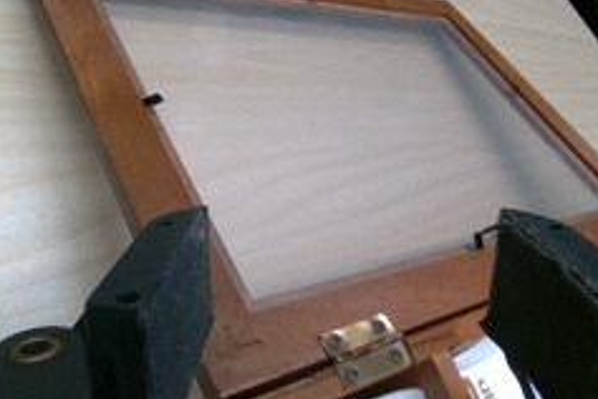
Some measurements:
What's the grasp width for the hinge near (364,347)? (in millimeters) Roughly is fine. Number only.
15

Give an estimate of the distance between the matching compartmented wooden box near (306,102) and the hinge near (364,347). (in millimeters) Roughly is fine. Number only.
148

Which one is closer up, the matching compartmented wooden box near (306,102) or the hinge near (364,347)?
hinge

